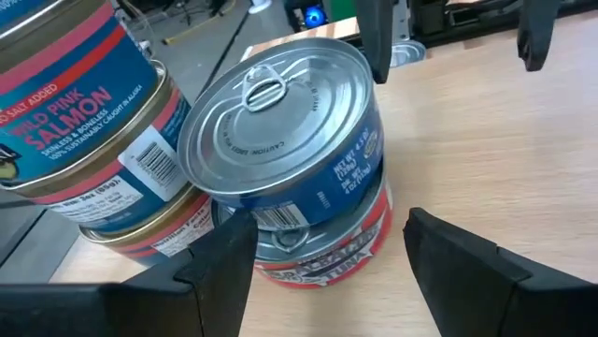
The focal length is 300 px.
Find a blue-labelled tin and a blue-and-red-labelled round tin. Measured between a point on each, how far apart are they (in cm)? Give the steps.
Blue-labelled tin: at (281, 141), depth ~ 9.6 cm
Blue-and-red-labelled round tin: at (79, 78), depth ~ 10.0 cm
Gap in the image plane ~ 7.1 cm
Depth gap = 10.0 - 9.6 = 0.4 cm
Distance = sqrt(gap in the image plane**2 + depth gap**2) = sqrt(7.1**2 + 0.4**2) = 7.1 cm
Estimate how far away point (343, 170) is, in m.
0.094
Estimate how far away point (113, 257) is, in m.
0.192
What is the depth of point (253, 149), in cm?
10.0
